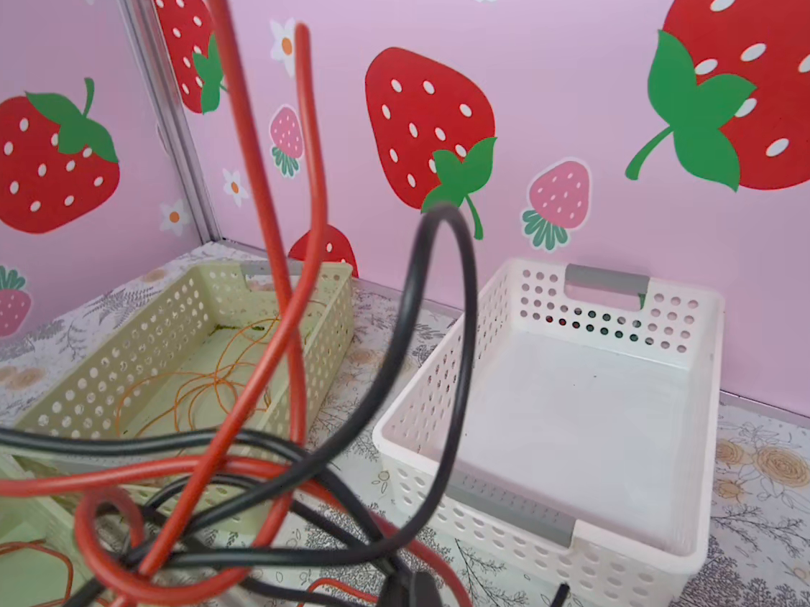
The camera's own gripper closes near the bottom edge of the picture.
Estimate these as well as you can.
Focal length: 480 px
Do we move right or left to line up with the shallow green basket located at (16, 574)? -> left
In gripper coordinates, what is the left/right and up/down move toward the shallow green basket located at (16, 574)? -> left by 295 mm / down by 234 mm
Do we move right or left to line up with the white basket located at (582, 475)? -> right
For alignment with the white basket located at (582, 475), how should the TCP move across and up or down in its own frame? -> right by 146 mm / down by 192 mm
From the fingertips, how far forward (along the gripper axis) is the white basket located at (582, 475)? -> 239 mm
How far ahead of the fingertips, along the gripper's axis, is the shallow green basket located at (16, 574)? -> 190 mm
